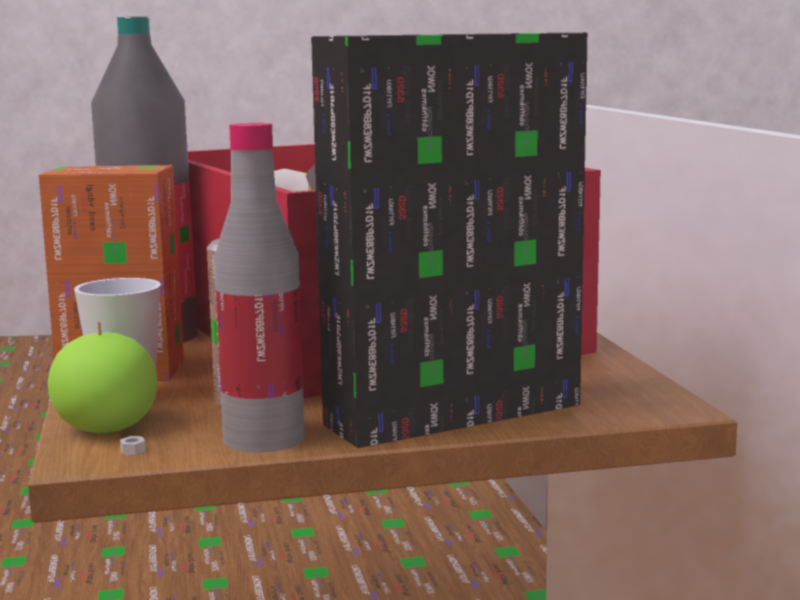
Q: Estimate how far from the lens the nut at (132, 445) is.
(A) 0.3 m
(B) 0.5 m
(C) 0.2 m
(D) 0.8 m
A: (D)
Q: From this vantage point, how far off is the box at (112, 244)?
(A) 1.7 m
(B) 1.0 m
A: (B)
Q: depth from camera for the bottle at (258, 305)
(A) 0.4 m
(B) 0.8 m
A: (B)
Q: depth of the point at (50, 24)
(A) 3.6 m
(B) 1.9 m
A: (A)
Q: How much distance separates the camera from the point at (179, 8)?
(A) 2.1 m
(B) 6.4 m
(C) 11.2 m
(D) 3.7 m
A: (D)
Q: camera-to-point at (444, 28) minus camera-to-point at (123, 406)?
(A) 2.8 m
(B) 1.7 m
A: (A)
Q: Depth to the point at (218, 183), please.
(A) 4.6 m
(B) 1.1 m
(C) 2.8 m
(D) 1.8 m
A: (B)
